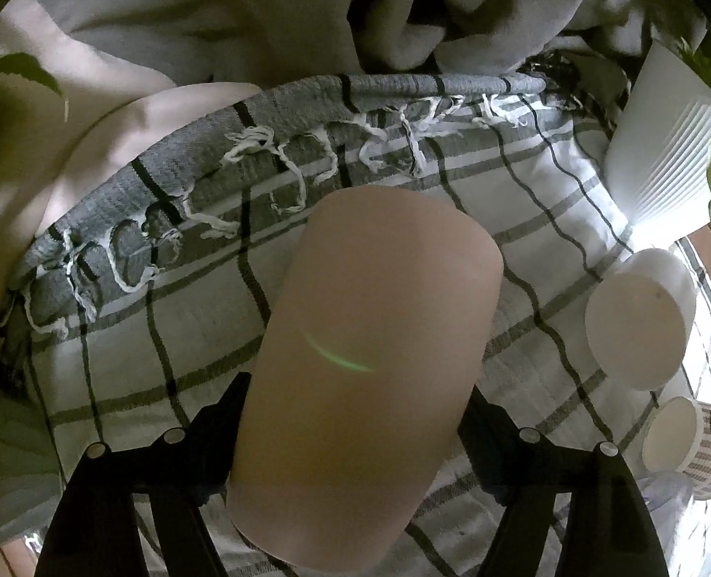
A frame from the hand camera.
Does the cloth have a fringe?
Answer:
Yes, a white one.
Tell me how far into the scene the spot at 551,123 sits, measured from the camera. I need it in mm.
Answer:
201
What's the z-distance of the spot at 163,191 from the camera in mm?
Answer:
127
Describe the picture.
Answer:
A black gripper is around a smooth pinkish-beige rounded object above a fringed checked cloth, with pale containers off to the right.
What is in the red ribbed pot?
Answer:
The ribbed pot is white, not red, and has some green leaves at its top.
